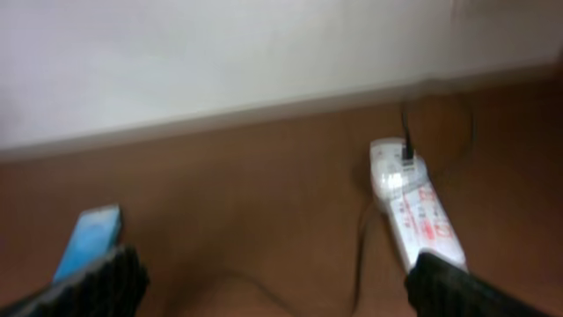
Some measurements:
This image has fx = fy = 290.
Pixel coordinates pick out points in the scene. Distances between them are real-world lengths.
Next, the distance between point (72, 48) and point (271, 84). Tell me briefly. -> Looks like 37.6 centimeters.
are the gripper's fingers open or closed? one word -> open
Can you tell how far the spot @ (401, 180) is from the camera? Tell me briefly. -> It's 37.4 centimeters away.
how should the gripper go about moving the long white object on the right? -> grip its sides and avoid snagging the cable
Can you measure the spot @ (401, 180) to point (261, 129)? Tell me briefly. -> Somewhere around 30.0 centimeters.
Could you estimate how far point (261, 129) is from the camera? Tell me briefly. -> Its depth is about 58.3 centimeters.
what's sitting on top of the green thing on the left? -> nothing, and it's blue, not green
